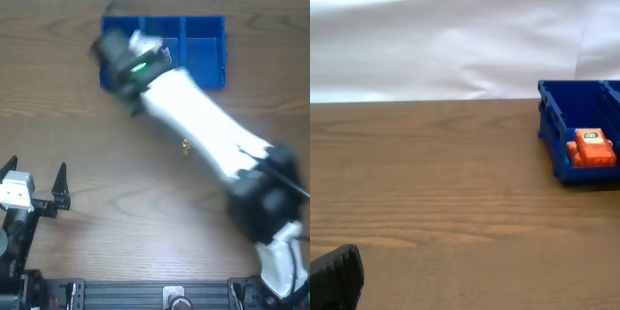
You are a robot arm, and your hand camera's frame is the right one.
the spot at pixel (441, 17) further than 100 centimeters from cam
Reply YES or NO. NO
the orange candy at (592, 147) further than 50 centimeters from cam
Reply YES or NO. NO
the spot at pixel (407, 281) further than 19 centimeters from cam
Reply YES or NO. YES
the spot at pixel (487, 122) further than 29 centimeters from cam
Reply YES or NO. YES
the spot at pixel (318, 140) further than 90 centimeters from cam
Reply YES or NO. NO
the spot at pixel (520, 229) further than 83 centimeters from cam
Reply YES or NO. NO
